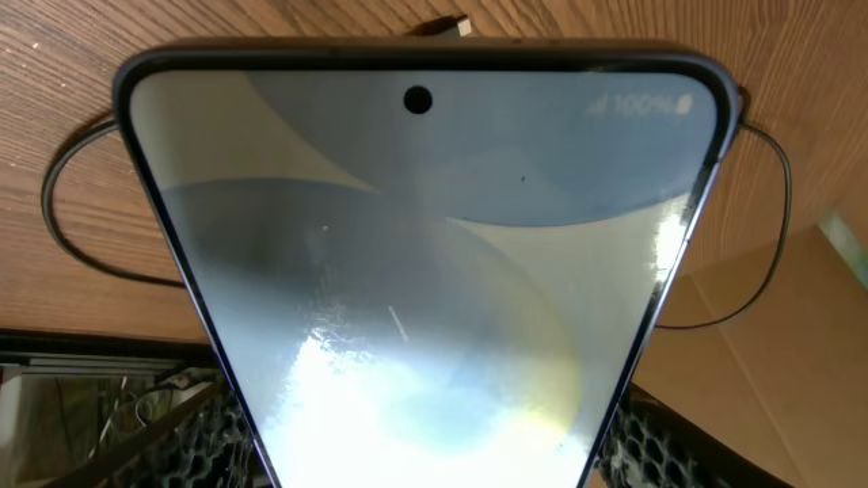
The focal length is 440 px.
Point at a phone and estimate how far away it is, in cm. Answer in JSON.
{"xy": [426, 195], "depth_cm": 6.1}
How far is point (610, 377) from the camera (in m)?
0.079
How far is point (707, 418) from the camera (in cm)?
77.2
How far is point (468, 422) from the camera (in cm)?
8.7
